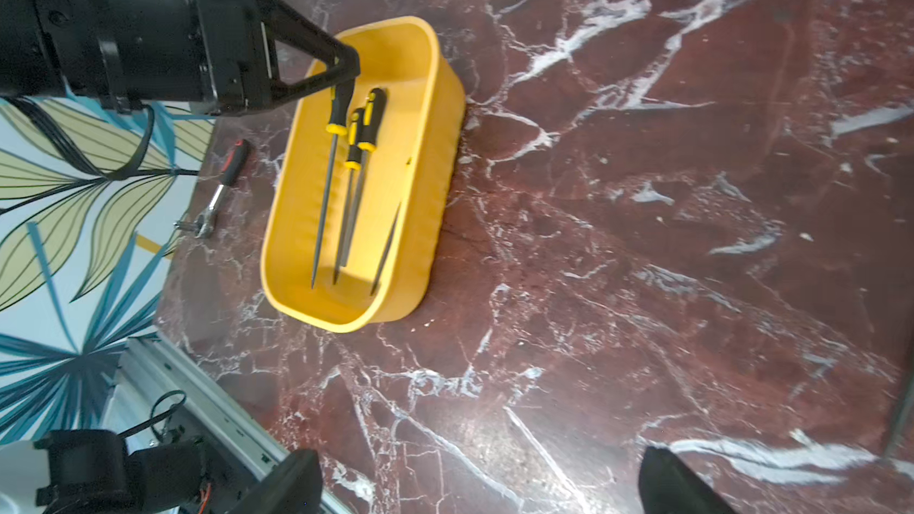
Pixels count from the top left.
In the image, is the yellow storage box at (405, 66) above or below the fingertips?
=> Above.
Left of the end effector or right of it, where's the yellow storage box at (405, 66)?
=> Left.
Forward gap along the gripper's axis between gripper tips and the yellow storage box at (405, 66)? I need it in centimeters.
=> 33.3 centimeters.
